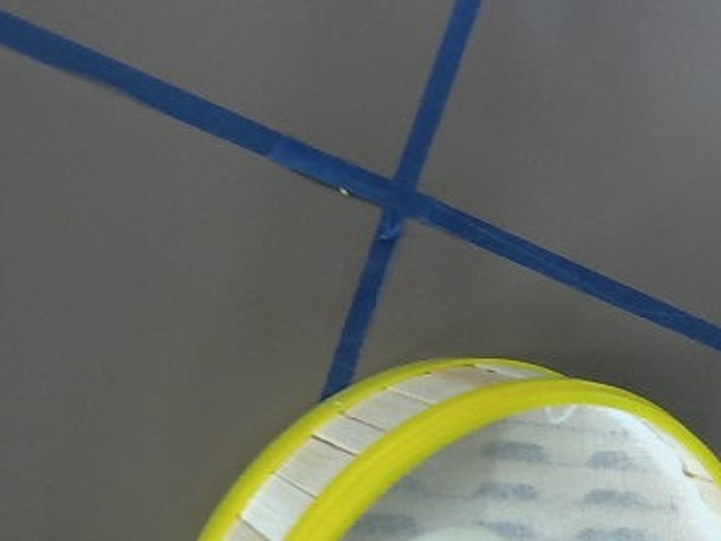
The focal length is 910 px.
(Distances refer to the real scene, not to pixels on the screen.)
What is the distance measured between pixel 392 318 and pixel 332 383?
0.033 metres

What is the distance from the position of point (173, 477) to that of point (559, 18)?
0.749 feet

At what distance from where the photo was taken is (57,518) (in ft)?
0.921

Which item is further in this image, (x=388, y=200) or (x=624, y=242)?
(x=624, y=242)

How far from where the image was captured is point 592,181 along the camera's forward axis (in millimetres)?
370

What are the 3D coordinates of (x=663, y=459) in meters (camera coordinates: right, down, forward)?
(0.109, 0.068, 0.320)

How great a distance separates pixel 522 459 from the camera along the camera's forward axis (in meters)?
0.299

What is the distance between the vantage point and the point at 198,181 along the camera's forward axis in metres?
0.299

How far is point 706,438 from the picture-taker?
1.315 feet

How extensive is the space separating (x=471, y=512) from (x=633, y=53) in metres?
0.205

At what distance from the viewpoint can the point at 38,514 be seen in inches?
10.97

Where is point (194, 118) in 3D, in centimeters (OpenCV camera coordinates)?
(-5.4, -4.9, 29.9)

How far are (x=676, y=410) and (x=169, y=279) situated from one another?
0.758ft

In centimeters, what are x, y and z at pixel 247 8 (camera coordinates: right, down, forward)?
(-3.7, -8.7, 30.6)

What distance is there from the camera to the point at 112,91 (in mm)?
287

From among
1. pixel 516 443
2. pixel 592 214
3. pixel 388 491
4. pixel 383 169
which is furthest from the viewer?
pixel 592 214

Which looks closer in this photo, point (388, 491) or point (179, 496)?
point (388, 491)

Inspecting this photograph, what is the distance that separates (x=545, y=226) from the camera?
36.1 centimetres

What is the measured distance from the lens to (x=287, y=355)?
1.027 ft

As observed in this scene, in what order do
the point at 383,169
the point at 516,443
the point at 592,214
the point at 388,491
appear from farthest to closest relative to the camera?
the point at 592,214 > the point at 383,169 > the point at 516,443 > the point at 388,491

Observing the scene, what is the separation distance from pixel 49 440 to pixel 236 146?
0.363ft

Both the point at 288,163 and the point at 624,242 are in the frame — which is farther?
the point at 624,242

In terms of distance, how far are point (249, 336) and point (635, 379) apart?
174 mm
